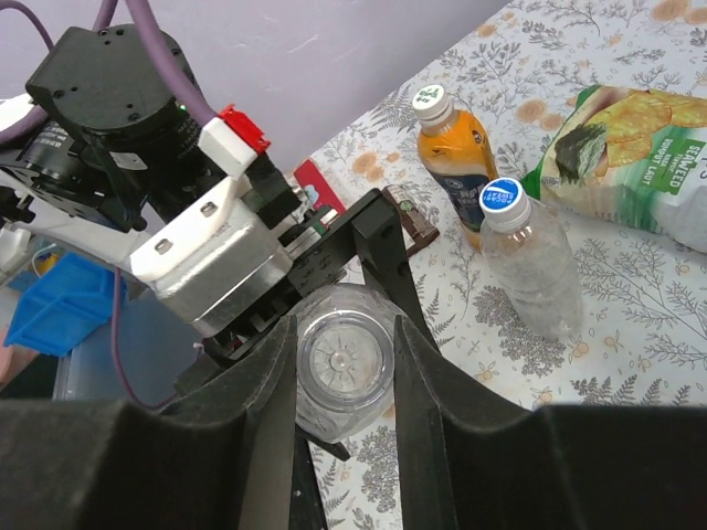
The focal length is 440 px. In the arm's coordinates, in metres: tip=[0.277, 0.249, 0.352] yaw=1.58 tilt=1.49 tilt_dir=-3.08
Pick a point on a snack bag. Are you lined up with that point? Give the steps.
Snack bag: at (624, 162)
Spot straight below the gripper: (541, 473)
Error right in the image: about 0.142 m
Error up in the image: about 0.225 m
Image right, in the arm's axes = (cos(yaw), sin(yaw)) = (cos(1.58), sin(1.58)) = (-0.009, 1.000)
Image up, in the arm's axes = (-sin(yaw), cos(yaw)) = (-1.000, -0.009)
Move = error right * image right + error up * image up = 0.142 * (-0.009, 1.000) + 0.225 * (-1.000, -0.009) = (-0.226, 0.140) m
Goal = tip + move = (0.277, 0.249) + (-0.226, 0.140) = (0.051, 0.389) m
Distance to move = sqrt((-0.226)^2 + 0.140^2) = 0.266 m
Lined up (within 0.02 m)? 0.266 >= 0.02, so no
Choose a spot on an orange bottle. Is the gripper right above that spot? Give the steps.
Orange bottle: at (455, 154)
Spot straight below the gripper: (541, 473)
Error right in the image: about 0.015 m, after correcting for the viewing angle (in raw pixels, the point is left of the landing spot)
Error up in the image: about 0.233 m
Image right, in the arm's axes = (cos(yaw), sin(yaw)) = (cos(1.58), sin(1.58)) = (-0.009, 1.000)
Image up, in the arm's axes = (-sin(yaw), cos(yaw)) = (-1.000, -0.009)
Move = error right * image right + error up * image up = 0.015 * (-0.009, 1.000) + 0.233 * (-1.000, -0.009) = (-0.233, 0.013) m
Goal = tip + move = (0.277, 0.249) + (-0.233, 0.013) = (0.044, 0.262) m
Distance to move = sqrt((-0.233)^2 + 0.013^2) = 0.233 m
Lined up (within 0.02 m)? 0.233 >= 0.02, so no
